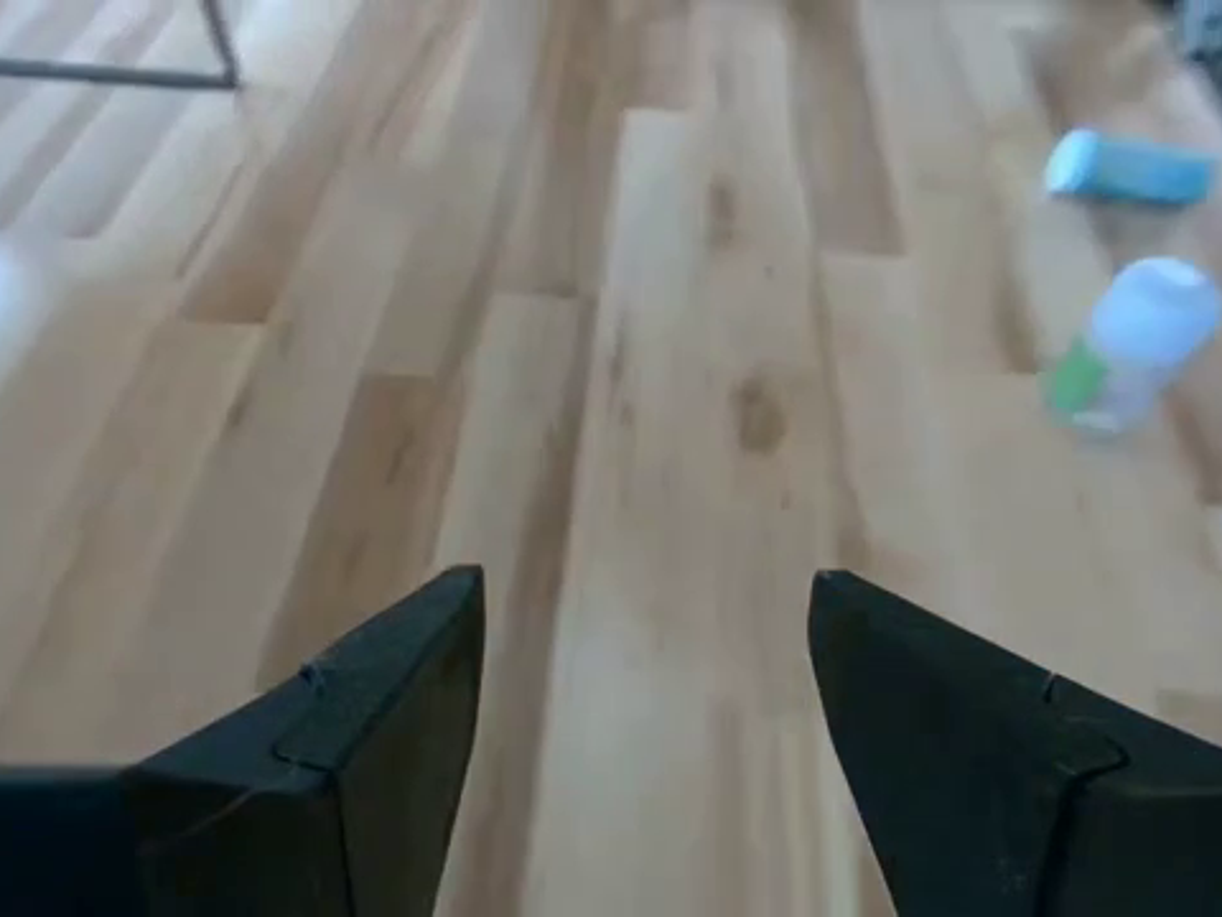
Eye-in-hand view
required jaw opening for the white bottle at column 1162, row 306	0.03m
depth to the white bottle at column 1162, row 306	0.26m
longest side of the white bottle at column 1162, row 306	0.06m
